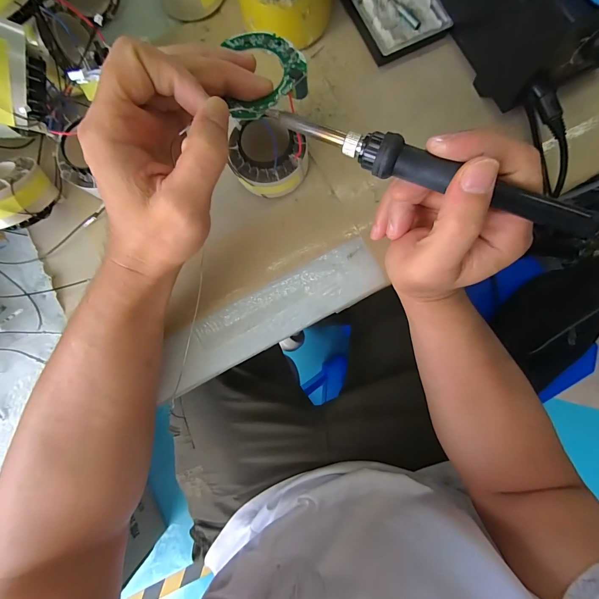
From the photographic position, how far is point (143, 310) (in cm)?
21.6

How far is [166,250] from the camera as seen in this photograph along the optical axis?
187 mm

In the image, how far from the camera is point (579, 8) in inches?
8.07

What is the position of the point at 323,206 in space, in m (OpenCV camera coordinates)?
(0.021, -0.084, 0.289)

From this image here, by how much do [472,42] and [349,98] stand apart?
11.0 cm

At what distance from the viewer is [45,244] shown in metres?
0.300

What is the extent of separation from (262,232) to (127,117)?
5.81 inches

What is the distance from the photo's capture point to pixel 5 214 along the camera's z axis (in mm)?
258

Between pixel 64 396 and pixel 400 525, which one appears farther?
pixel 400 525

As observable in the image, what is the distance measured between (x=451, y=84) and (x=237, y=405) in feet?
1.341

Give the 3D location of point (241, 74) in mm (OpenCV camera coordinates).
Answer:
(-33, -129, 184)

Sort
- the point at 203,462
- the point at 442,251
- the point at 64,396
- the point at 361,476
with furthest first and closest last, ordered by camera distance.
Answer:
the point at 203,462 > the point at 361,476 > the point at 64,396 > the point at 442,251

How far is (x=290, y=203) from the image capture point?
0.291 meters

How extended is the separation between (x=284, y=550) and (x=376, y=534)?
96 millimetres

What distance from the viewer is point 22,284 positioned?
0.298 meters

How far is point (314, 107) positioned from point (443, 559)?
1.316ft

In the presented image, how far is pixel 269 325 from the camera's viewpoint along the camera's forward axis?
0.285m

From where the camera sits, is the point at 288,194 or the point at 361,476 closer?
the point at 288,194

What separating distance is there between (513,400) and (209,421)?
32.8 cm

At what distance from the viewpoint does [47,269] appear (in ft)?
0.968

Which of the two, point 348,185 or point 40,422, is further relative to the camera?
point 348,185

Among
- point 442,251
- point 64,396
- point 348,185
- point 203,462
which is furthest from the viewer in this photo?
point 203,462

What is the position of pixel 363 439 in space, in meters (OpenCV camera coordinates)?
(0.081, 0.177, 0.406)
